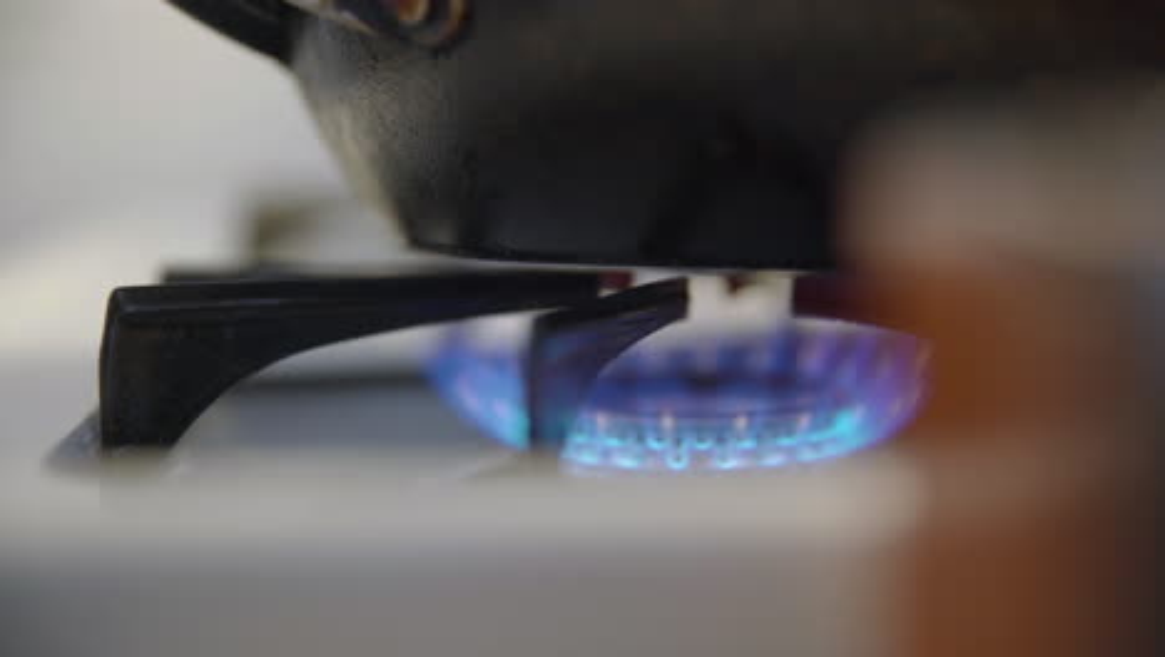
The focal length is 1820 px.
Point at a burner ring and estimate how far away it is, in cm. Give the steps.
Location: (713, 399)
Endpoints: (454, 404), (922, 389)
Span in the image = √((922 − 454)² + (404 − 389)²) = 468 px
Actual span ≈ 9.5 cm
Distance from the camera = focal length × actual span / span in the image = 1820 × 9.5 / 468 = 36.9 cm
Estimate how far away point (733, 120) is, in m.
0.30
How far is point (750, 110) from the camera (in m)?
0.30
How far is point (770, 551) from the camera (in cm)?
28.4
